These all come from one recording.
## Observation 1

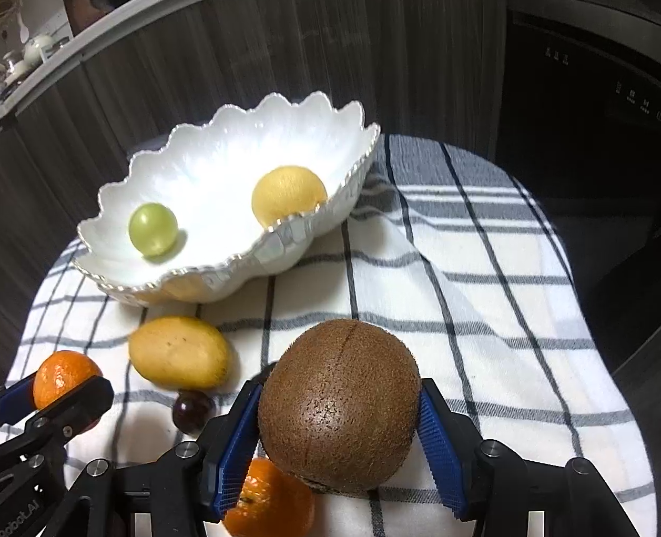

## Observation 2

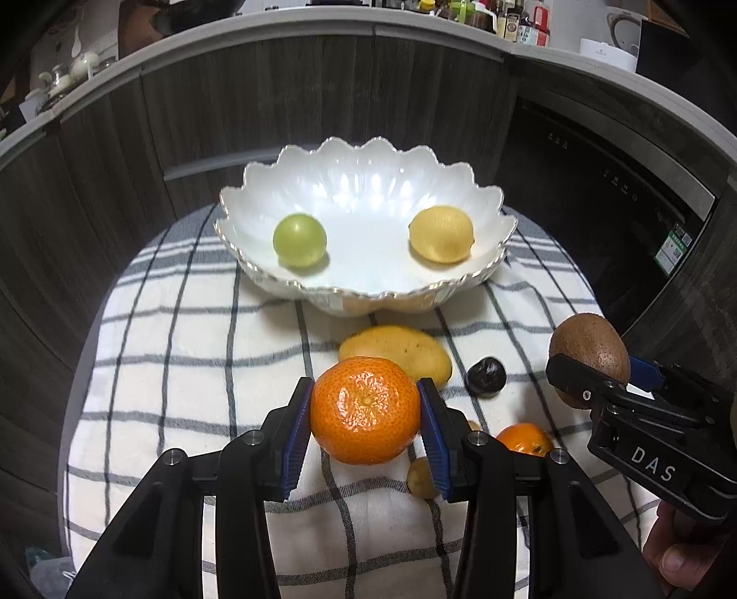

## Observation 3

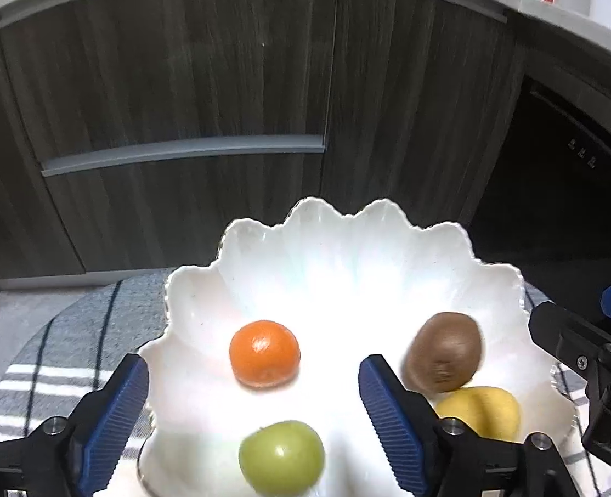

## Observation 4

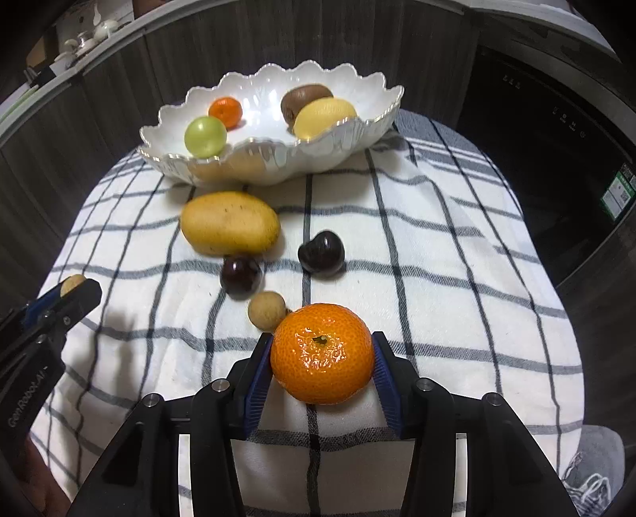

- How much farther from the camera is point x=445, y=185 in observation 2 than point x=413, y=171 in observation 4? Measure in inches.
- 4.0 inches.
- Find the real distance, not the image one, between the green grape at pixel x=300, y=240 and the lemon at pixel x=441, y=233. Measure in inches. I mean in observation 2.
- 4.8 inches.
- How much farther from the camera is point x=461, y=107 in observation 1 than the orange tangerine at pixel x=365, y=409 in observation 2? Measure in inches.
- 22.7 inches.
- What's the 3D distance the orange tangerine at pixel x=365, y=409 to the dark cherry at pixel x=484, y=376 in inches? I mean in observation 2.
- 4.9 inches.
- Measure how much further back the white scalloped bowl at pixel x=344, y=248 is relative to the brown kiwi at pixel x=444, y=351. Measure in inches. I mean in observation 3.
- 3.2 inches.
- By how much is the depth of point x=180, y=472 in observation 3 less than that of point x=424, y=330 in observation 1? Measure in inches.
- 2.2 inches.
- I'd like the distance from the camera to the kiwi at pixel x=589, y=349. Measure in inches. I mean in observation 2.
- 4.7 inches.
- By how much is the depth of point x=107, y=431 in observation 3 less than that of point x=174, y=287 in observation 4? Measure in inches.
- 3.6 inches.
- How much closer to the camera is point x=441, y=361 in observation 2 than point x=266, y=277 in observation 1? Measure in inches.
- 2.4 inches.
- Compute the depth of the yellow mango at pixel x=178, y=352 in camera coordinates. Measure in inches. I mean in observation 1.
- 6.8 inches.
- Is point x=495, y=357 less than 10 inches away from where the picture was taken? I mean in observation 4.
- Yes.
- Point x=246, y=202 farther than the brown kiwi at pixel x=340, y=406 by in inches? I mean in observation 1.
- 8.7 inches.
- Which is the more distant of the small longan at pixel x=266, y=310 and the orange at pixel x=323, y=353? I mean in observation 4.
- The small longan.
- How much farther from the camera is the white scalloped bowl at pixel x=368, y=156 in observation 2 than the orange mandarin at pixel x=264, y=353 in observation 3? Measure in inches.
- 5.5 inches.
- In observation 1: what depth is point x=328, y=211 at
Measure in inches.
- 7.8 inches.
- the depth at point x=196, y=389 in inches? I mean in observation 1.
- 6.9 inches.
